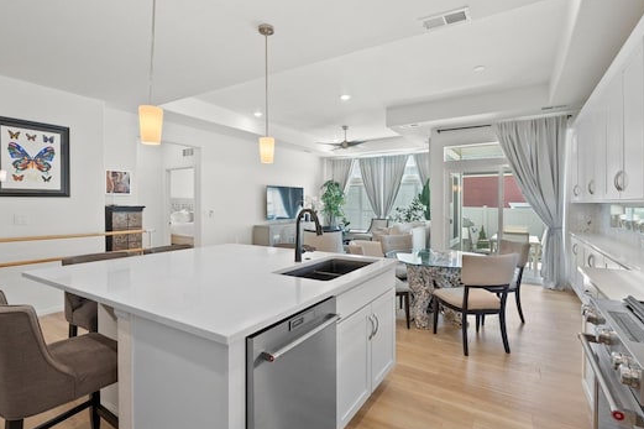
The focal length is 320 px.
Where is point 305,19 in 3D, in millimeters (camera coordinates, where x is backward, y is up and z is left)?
(-2297, 1431, 116)

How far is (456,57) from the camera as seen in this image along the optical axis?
338 cm

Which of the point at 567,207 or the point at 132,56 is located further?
the point at 567,207

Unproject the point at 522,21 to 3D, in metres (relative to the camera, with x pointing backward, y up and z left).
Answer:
(-2.67, 1.65, -1.71)

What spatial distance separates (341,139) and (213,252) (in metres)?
5.92

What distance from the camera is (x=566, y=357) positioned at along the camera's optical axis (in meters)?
2.74

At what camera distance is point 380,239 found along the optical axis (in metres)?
5.41

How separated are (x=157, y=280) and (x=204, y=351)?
0.77 m

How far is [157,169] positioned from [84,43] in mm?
5069

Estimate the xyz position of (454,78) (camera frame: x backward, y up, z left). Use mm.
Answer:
(-3989, 1722, -1672)

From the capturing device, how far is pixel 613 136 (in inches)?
100

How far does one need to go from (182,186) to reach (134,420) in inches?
300

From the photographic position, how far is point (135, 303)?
4.31 feet

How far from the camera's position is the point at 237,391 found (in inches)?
43.2

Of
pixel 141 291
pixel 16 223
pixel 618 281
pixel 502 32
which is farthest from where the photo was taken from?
pixel 16 223

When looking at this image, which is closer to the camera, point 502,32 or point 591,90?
point 502,32

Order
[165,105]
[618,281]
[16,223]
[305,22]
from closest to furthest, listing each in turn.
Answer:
1. [618,281]
2. [305,22]
3. [16,223]
4. [165,105]

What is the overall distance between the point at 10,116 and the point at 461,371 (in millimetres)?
5062

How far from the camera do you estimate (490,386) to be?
7.70 ft

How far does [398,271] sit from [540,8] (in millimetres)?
2880

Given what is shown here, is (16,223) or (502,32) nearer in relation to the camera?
(502,32)

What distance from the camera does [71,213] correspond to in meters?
3.97

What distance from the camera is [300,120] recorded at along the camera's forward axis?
6338mm
